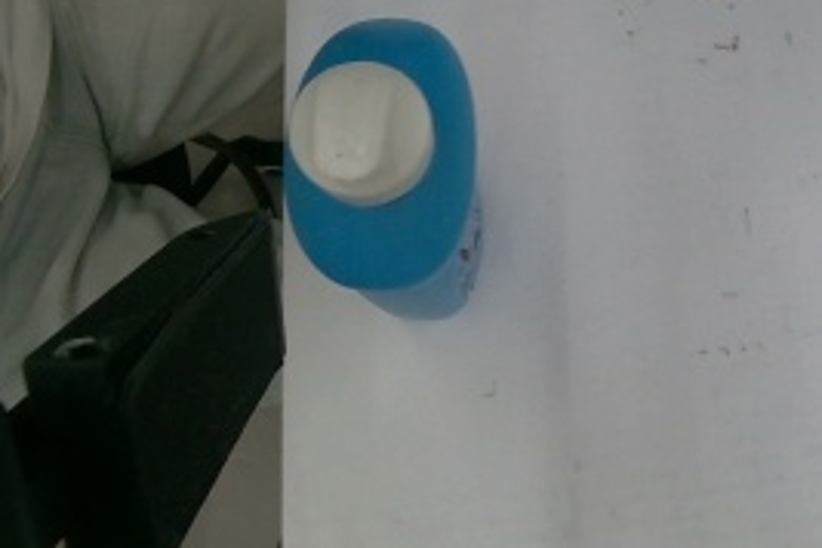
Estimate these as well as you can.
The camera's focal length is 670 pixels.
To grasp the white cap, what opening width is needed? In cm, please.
3.2 cm
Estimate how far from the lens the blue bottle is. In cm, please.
14.8 cm
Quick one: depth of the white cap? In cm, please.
14.7 cm
